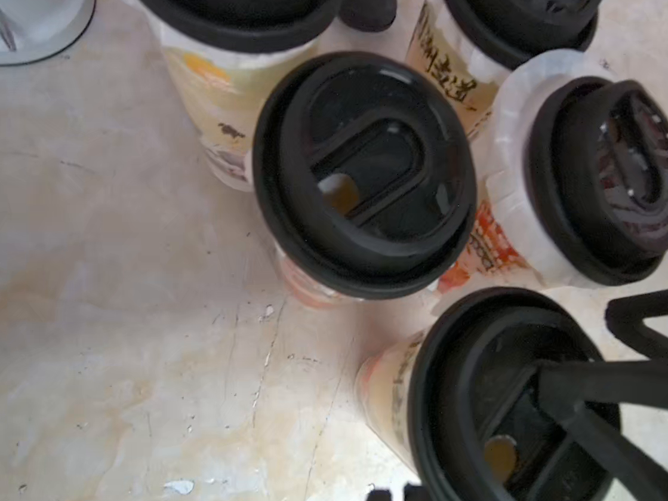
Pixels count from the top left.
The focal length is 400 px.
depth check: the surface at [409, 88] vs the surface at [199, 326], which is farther Probably the surface at [199, 326].
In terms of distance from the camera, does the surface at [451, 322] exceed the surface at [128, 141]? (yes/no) No.
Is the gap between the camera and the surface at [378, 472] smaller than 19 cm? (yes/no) No.
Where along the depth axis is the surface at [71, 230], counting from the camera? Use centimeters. 29.9 cm.
